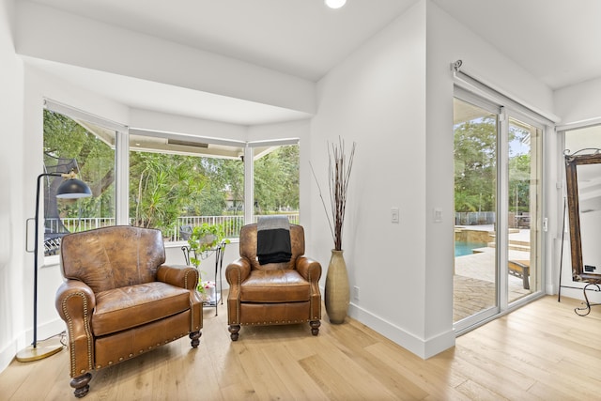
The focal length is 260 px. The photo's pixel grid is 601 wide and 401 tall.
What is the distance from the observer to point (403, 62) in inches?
84.8

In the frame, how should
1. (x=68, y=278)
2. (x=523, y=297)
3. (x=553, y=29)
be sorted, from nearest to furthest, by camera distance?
1. (x=68, y=278)
2. (x=553, y=29)
3. (x=523, y=297)

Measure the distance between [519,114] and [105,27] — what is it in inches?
167

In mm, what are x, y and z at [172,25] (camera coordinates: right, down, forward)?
(-1119, -1524, 2305)

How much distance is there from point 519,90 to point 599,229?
1.85 m

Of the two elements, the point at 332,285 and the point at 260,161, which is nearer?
the point at 332,285

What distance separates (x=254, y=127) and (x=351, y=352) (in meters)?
3.05

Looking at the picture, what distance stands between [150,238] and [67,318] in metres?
0.94

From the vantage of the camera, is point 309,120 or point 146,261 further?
point 309,120

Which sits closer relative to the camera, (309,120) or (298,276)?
(298,276)

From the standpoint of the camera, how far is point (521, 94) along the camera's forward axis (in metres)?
2.90

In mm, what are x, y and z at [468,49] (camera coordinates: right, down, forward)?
(1450, -1308, 2285)

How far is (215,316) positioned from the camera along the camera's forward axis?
9.12 feet

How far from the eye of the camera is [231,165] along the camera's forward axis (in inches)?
152

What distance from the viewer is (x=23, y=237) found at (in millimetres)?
2117

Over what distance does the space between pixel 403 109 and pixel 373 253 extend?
128cm

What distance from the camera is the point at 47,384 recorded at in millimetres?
1702

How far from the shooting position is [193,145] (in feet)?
11.9

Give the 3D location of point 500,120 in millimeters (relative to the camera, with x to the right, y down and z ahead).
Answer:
(2084, -833, 2758)

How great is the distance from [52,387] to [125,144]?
2450 millimetres

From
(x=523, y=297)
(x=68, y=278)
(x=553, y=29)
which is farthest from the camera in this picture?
(x=523, y=297)

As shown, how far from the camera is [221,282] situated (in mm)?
3328

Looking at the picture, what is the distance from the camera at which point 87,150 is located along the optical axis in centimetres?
280
